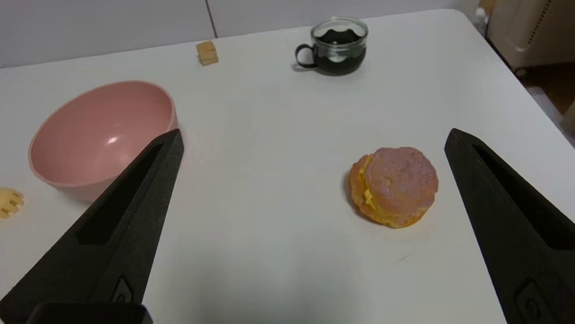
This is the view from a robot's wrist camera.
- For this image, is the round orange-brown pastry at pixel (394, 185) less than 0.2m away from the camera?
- No.
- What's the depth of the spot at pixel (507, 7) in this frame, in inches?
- 53.3in.
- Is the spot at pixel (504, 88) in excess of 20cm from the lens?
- Yes.
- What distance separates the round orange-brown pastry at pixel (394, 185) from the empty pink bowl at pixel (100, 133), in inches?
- 13.5in.
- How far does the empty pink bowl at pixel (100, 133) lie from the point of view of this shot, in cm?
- 41.2cm.
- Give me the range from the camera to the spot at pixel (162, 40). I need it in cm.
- 58.2cm.
